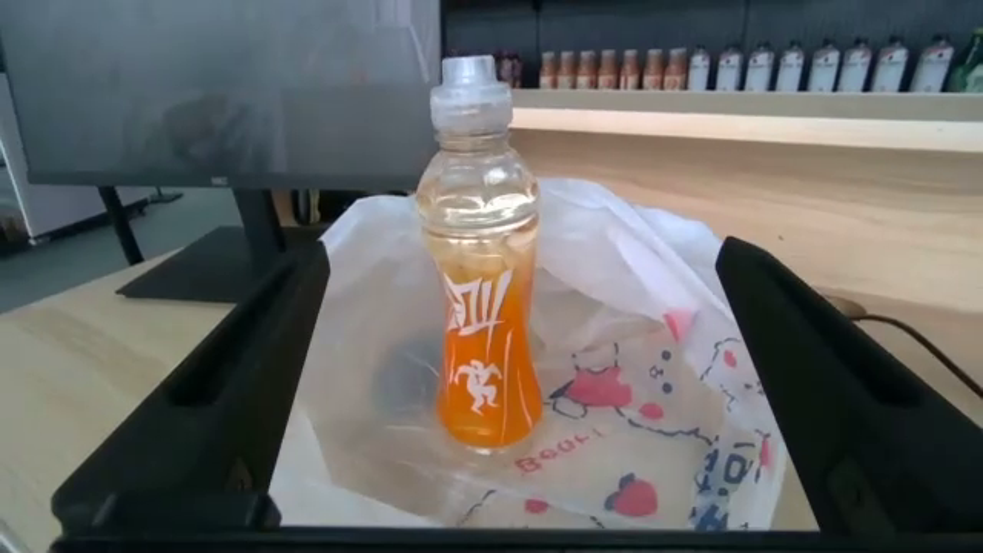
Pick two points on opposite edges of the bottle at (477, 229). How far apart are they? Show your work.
Physical span: about 21.6 cm
Opposite edges: (475, 57), (481, 452)
Span in the image = sqrt((481 - 475)^2 + (452 - 57)^2) = 395 px
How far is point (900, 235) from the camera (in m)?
0.430
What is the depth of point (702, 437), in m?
0.312
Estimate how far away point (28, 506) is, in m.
0.317
